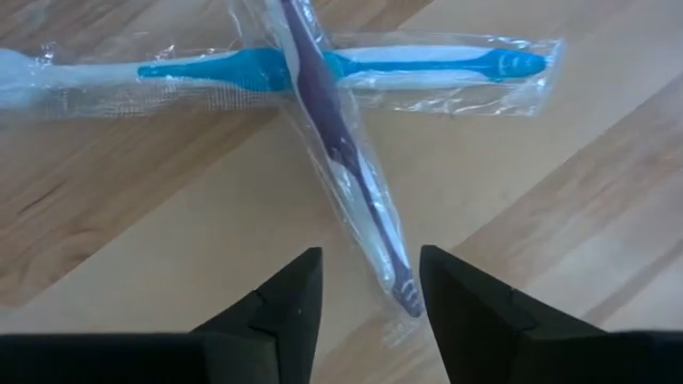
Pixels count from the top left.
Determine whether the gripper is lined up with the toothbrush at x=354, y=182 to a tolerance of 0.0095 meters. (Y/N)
N
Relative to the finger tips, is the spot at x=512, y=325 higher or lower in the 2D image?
lower
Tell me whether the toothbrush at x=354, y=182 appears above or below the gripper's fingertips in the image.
above
